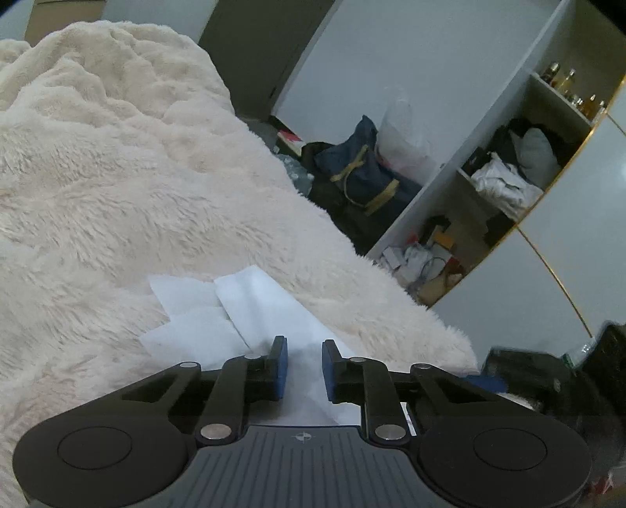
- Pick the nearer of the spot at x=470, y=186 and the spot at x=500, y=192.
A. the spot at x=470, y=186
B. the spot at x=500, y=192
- B.
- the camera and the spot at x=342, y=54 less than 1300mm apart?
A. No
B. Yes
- A.
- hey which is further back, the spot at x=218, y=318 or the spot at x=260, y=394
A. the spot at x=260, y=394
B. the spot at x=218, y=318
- B.
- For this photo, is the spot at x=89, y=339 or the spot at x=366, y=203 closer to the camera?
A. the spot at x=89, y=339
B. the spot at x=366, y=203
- A.
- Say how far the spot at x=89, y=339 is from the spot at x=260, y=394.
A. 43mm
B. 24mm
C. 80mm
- C.
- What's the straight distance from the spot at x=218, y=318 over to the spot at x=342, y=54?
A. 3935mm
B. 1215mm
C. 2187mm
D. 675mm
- C.
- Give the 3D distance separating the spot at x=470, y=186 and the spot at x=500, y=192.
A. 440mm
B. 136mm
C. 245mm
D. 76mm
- C.
